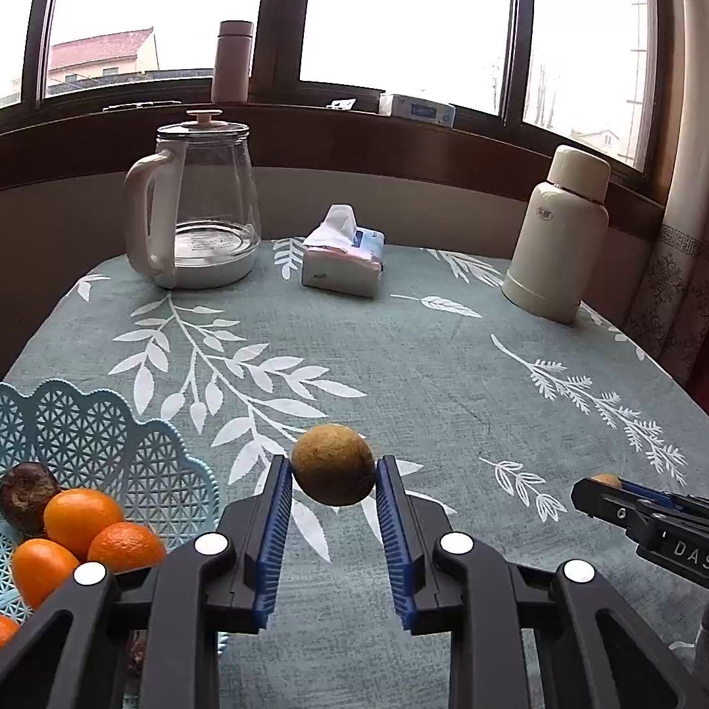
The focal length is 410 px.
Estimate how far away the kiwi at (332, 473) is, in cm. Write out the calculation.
True size ≈ 2.7 cm
Edges: (331, 423), (334, 506)
Size in pixels = √((334 - 331)² + (506 - 423)²) = 83 px
Distance from the camera = focal length · true size / size in pixels = 410 · 2.7 / 83 = 13.3 cm
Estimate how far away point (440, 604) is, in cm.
6.5
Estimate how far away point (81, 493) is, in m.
0.170
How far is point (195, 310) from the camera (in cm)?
40.1
